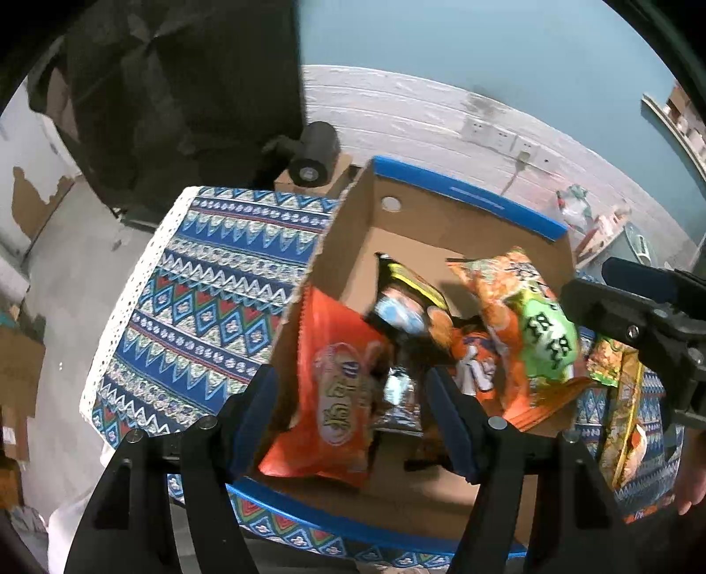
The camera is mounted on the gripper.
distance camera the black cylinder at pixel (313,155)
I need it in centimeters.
68.0 centimeters
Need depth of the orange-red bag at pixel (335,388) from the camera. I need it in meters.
0.171 meters
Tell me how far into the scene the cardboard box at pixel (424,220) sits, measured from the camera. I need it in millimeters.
297 millimeters
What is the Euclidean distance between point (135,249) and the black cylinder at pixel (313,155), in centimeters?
76.0 centimeters
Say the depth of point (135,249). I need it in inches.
30.9 inches
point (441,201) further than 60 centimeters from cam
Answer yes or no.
no
